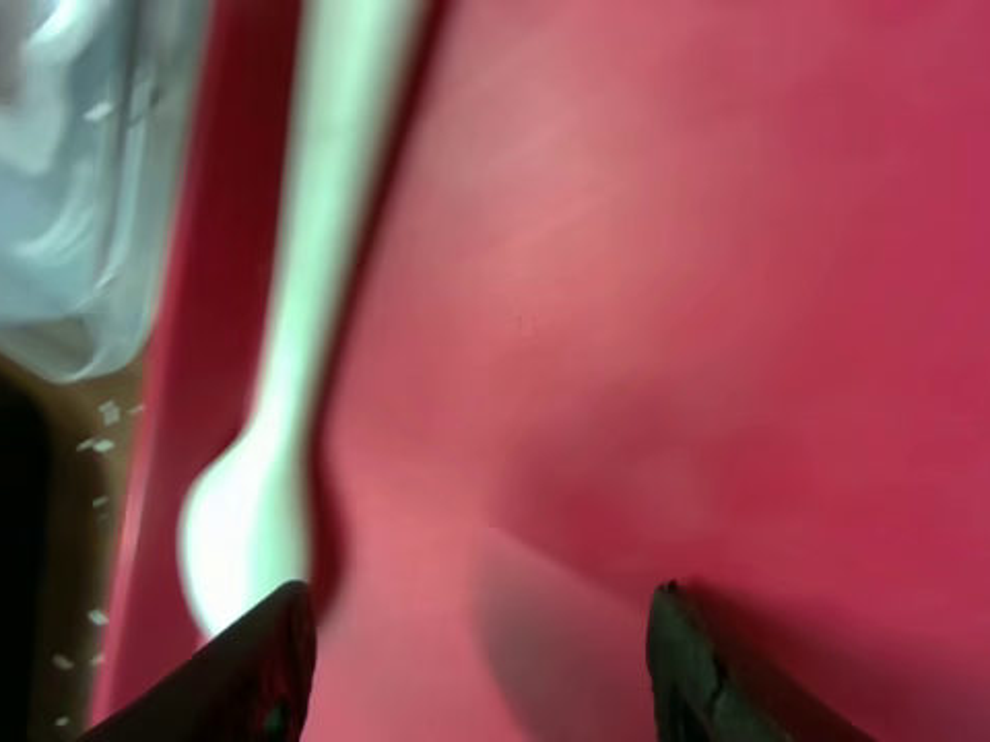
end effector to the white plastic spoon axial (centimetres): 4
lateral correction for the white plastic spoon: left
